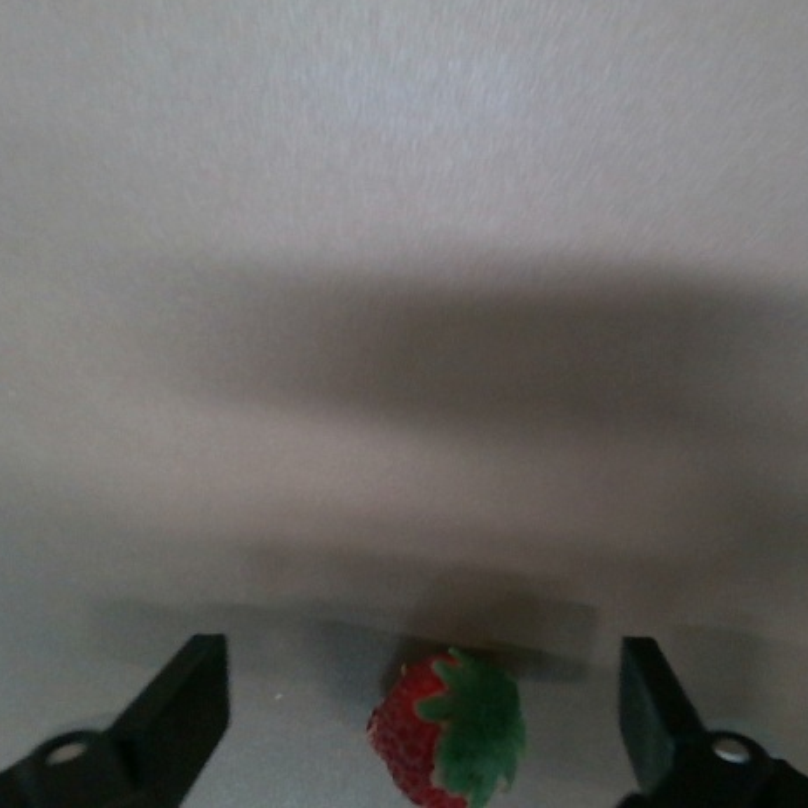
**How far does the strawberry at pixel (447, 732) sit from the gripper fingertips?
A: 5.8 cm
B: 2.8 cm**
B: 2.8 cm

